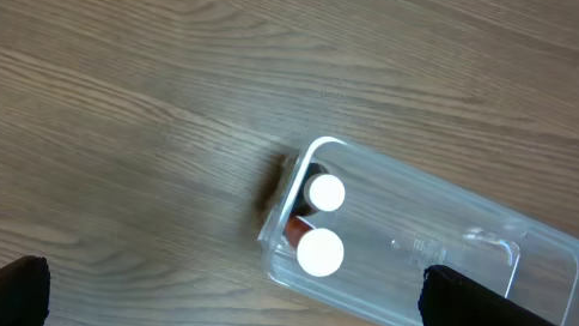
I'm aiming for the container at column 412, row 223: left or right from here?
right
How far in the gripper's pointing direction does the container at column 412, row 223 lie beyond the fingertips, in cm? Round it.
28
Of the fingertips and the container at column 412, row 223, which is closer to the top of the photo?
the container at column 412, row 223
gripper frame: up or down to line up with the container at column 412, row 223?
down
